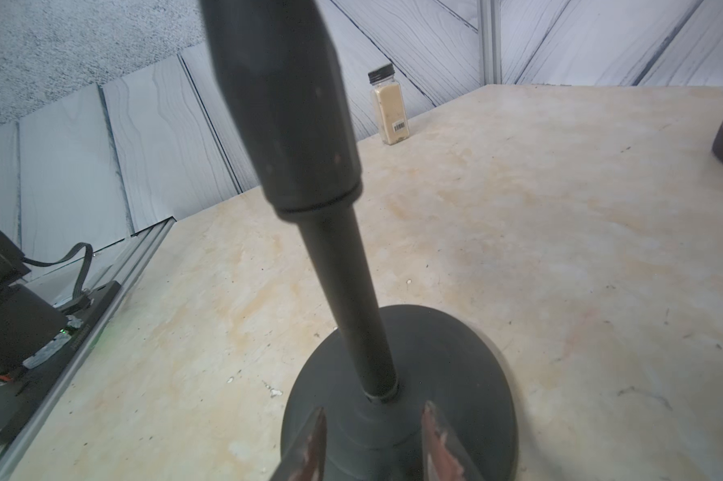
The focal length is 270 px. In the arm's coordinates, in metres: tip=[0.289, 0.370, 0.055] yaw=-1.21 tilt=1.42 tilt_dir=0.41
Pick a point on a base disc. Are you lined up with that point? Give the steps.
Base disc: at (449, 370)
Going straight down, the gripper lands at: (399, 451)
Error right in the picture ≈ 0.027 m
Error up in the picture ≈ 0.031 m
Picture right, in the arm's axes = (cos(yaw), sin(yaw)) = (cos(-1.21), sin(-1.21)) = (0.353, -0.936)
Picture up, in the arm's axes = (-sin(yaw), cos(yaw)) = (0.936, 0.353)
Move = error right * picture right + error up * picture up = 0.027 * (0.353, -0.936) + 0.031 * (0.936, 0.353) = (0.039, -0.014) m
Target = tip + move = (0.289, 0.370) + (0.039, -0.014) = (0.328, 0.356) m
Length of the move = sqrt(0.039^2 + (-0.014)^2) = 0.041 m
Lined up (within 0.02 m)? 0.041 >= 0.02, so no
